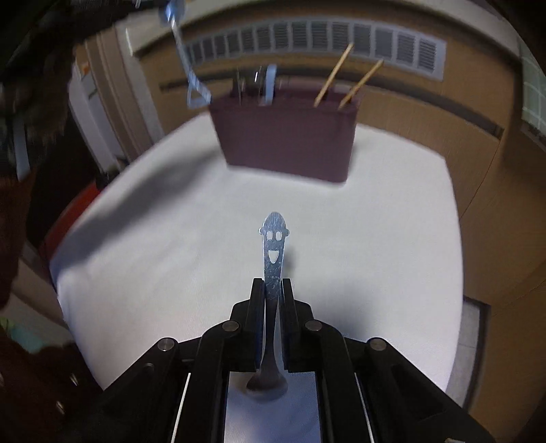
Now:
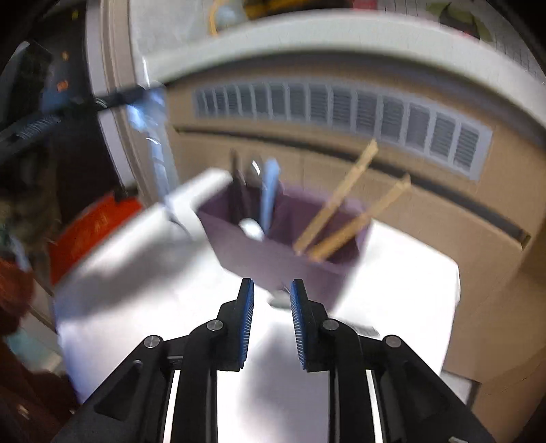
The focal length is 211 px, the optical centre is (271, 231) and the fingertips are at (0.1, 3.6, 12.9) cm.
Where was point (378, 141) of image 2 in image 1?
[352, 54]
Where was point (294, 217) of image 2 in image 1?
[295, 98]
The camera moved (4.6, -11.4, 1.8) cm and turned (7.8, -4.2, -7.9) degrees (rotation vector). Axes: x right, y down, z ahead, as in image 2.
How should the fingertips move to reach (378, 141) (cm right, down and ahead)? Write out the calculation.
Same point in image 1: (352, 54)
Lens distortion: too large to triangulate
Estimated depth ≈ 26.4 cm
Right of the camera ≈ 15.9 cm
Down from the camera ≈ -13.4 cm
From the fingertips = (right, down, depth) - fingertips = (15.9, -13.4, 26.4) - (0.1, 3.6, 12.9) = (15.8, -17.0, 13.5) cm
Between the fingers? no
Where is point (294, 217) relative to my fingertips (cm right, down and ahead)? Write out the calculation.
Same point in image 1: (295, 98)
Lens distortion: too large to triangulate
Estimated depth ≈ 26.7 cm
Right of the camera = (x - centre x) · depth / focal length = (294 - 271) · 26.7 / 211 = 2.9 cm
Down from the camera = (y - centre y) · depth / focal length = (217 - 231) · 26.7 / 211 = -1.8 cm
From the fingertips = (right, down, depth) - fingertips = (2.9, -1.8, 26.7) - (0.1, 3.6, 12.9) = (2.8, -5.4, 13.8) cm
Between the fingers? no
